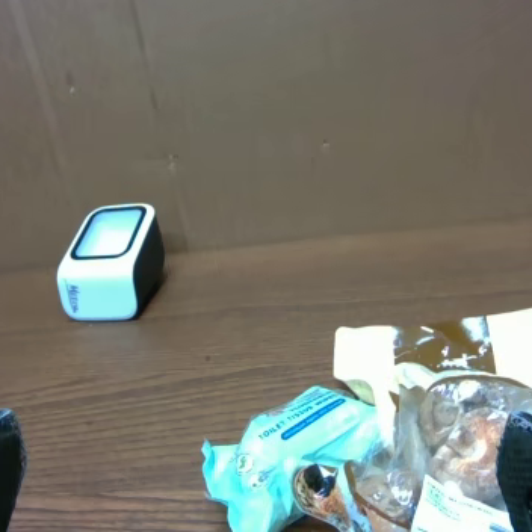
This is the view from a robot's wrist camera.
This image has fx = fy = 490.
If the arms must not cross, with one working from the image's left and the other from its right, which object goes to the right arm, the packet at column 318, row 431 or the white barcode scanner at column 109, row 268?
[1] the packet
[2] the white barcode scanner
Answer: [1]
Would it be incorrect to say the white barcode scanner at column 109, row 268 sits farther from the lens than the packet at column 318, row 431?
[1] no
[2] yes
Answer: [1]
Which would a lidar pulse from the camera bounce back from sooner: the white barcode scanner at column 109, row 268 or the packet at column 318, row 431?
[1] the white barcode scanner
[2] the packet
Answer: [2]
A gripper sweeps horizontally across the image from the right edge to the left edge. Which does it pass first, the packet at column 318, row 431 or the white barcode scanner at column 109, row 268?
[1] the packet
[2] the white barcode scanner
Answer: [1]
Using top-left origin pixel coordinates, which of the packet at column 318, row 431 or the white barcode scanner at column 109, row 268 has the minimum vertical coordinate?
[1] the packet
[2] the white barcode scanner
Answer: [2]
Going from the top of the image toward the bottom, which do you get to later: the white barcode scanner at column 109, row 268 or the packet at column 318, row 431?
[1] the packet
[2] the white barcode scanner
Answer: [1]
